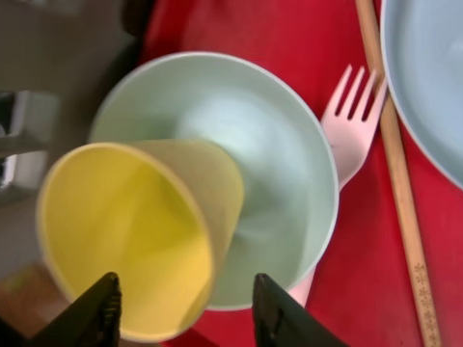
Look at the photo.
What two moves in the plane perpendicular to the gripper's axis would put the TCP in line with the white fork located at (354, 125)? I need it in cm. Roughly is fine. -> 8 cm right and 3 cm up.
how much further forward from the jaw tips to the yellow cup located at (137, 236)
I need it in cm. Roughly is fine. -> 6 cm.
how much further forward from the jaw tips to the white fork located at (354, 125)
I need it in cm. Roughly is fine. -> 7 cm.
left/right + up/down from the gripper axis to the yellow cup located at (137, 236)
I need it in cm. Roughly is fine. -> 2 cm left and 2 cm down.
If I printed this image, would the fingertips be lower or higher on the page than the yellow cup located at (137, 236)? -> Lower.
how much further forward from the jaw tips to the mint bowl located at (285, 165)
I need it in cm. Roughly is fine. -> 8 cm.
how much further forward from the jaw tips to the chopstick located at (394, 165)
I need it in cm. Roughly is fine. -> 6 cm.
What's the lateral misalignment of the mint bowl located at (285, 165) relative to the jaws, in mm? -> 52 mm right.
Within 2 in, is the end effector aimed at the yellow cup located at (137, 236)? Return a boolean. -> True
